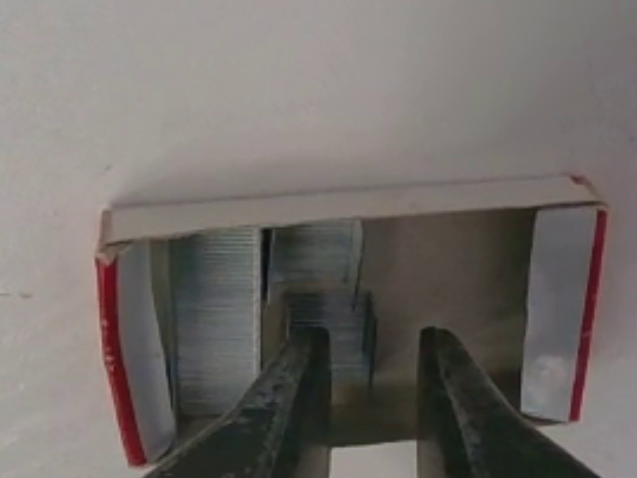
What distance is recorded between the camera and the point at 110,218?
0.137 metres

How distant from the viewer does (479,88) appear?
0.135 metres

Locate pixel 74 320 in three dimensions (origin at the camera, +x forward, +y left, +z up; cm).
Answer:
(14.6, 3.4, -1.1)

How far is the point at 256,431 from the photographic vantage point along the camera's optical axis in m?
0.102

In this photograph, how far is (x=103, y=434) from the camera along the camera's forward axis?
0.156m

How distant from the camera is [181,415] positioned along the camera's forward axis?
0.151m

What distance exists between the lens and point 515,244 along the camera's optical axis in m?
0.142

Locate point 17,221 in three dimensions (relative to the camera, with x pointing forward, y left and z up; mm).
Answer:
(138, 40, 2)

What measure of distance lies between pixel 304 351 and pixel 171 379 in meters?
0.026

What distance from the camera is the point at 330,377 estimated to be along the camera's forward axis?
0.479 feet

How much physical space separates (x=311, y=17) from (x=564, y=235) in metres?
0.045

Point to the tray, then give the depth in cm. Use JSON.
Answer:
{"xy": [562, 311], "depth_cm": 14.3}

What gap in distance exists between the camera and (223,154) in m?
0.136

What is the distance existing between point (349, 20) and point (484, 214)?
32mm

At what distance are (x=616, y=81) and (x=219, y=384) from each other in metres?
0.071
